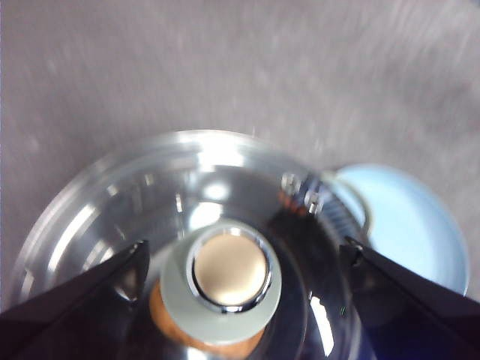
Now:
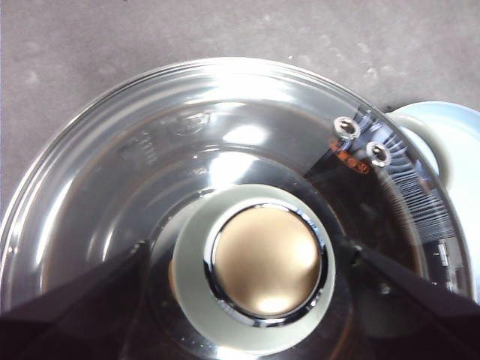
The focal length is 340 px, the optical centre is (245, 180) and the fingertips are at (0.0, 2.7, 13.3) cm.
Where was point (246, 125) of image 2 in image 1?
[217, 184]
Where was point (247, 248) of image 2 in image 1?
[217, 261]
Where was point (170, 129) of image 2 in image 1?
[159, 187]
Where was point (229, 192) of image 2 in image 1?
[204, 227]
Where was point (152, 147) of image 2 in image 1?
[144, 199]
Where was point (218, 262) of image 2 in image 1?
[197, 272]
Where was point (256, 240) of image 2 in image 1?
[222, 255]
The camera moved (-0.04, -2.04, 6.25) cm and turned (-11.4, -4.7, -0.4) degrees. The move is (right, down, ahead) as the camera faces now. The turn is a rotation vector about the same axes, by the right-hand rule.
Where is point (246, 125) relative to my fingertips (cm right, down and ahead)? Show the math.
In image 1: (217, 184)
Lens distortion: small
Corrected for the turn = (217, 184) rotated by (11.4, 4.7, 0.4) degrees = (245, 116)
Disparity in y = 116 − 125 = -9 px, too small to triangulate
Depth by eye ≈ 21.1 cm
Right of the camera = (x − centre x) × depth / focal length = (246 − 245) × 21.1 / 340 = 0.1 cm
Down from the camera = (y − centre y) × depth / focal length = (125 − 180) × 21.1 / 340 = -3.4 cm
Offset = (right, down, depth) − fingertips = (0.1, -3.4, 21.1) − (0.0, 2.7, 13.3) = (0.1, -6.1, 7.8) cm
Between the fingers? no
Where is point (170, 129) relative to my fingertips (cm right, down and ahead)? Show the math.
In image 1: (159, 187)
Lens distortion: small
Corrected for the turn = (159, 187) rotated by (11.4, 4.7, 0.4) degrees = (187, 119)
Disparity in x = 187 − 170 = 17 px
Pixels from centre = 187 − 245 = -58 px
Depth = (focal length × move right − pixels from centre × move ahead) / disparity = (340 × (-0.04) − (-58) × 6.25) / 17 = (-13.6 − (-362.5)) / 17 = 348.9 / 17 = 20.5 cm
Right of the camera = (x − centre x) × depth / focal length = (170 − 245) × 20.5 / 340 = -4.5 cm
Down from the camera = (y − centre y) × depth / focal length = (129 − 180) × 20.5 / 340 = -3.1 cm
Offset = (right, down, depth) − fingertips = (-4.5, -3.1, 20.5) − (0.0, 2.7, 13.3) = (-4.5, -5.8, 7.2) cm
Between the fingers? no
